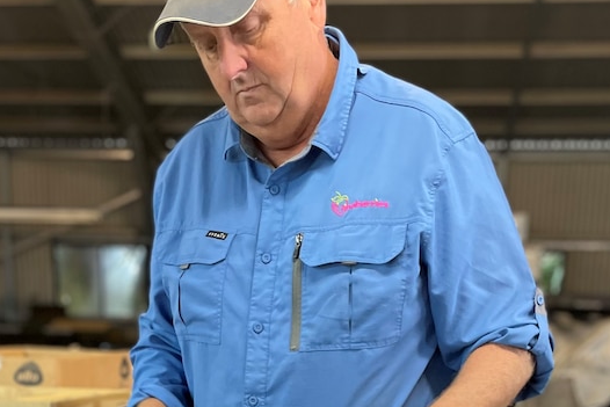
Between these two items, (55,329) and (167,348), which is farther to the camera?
(55,329)

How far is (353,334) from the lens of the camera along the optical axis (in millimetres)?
921

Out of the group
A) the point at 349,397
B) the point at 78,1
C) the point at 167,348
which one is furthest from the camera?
the point at 78,1

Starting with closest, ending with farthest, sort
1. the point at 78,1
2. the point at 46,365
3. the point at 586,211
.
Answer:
the point at 46,365 → the point at 78,1 → the point at 586,211

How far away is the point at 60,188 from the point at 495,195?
24.3ft

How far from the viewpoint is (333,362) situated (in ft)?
3.04

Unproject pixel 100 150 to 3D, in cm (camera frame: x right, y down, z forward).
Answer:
(-245, -63, 746)

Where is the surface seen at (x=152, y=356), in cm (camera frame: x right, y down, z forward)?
(-29, 29, 116)

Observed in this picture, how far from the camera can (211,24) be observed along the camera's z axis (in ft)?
2.94

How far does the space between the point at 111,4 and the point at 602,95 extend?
15.0 ft

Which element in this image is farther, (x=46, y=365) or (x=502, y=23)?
(x=502, y=23)

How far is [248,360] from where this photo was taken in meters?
0.96

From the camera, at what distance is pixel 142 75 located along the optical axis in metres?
6.23

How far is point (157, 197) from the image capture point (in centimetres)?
119

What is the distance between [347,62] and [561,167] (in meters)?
6.47

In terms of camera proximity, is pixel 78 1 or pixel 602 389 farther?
pixel 78 1

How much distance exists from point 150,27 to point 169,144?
183 centimetres

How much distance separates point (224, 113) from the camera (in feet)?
3.76

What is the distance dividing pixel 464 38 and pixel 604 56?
1239mm

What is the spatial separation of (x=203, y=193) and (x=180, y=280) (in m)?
0.16

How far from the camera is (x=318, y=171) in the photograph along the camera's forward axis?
1011mm

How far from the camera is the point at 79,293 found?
7.33 m

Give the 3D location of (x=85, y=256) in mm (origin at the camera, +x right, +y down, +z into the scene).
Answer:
(-2564, 627, 7226)
